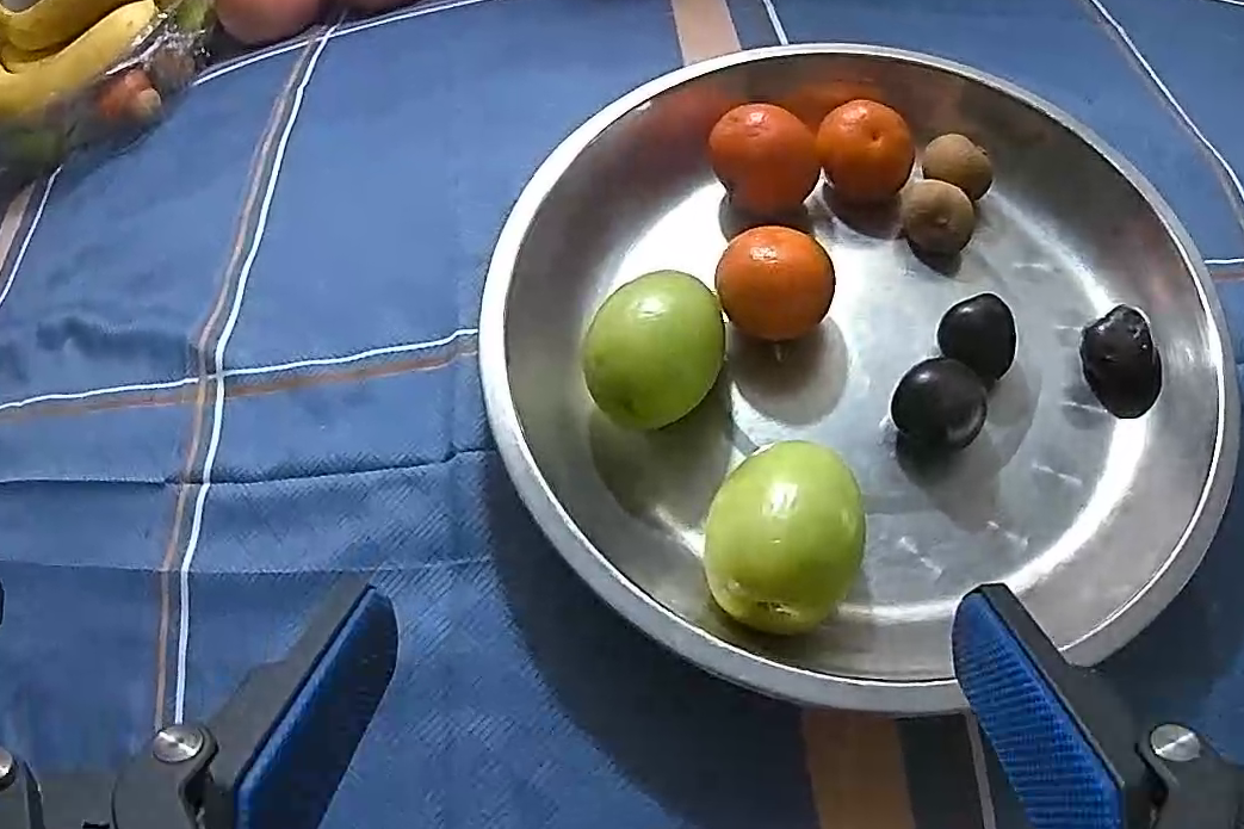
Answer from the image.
If a camera's view just spans the smooth green apple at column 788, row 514, would the steel bowl at column 1087, row 508 at that same distance fit inside it too?
=> No
Is the smooth green apple less likely than the steel bowl at column 1087, row 508 to fit entirely within the robot hand?
=> No
